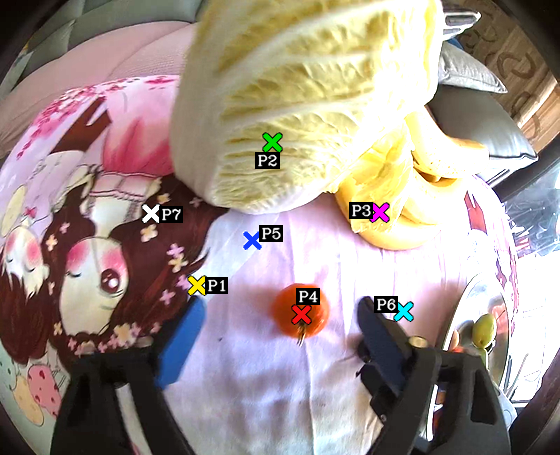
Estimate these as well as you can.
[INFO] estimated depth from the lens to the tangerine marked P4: 0.12 m
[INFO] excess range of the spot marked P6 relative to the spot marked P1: 0.03 m
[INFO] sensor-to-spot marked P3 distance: 0.10 m
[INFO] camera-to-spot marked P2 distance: 0.07 m
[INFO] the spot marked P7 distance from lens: 0.15 m
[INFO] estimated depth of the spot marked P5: 0.16 m
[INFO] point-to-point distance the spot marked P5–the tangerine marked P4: 0.07 m
